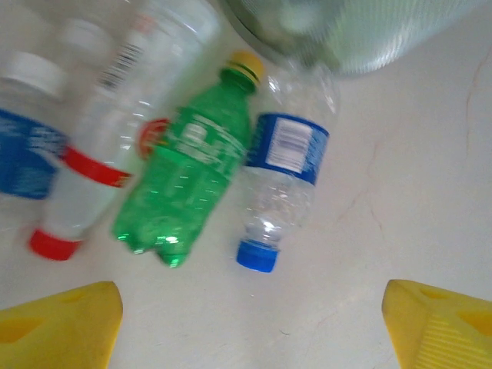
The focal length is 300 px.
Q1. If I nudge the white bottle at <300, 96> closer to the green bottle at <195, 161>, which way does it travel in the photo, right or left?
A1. left

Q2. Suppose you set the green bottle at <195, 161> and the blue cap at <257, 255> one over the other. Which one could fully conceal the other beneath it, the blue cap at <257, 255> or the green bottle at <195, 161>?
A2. the green bottle

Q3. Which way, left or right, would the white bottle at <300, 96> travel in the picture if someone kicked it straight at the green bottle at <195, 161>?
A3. left

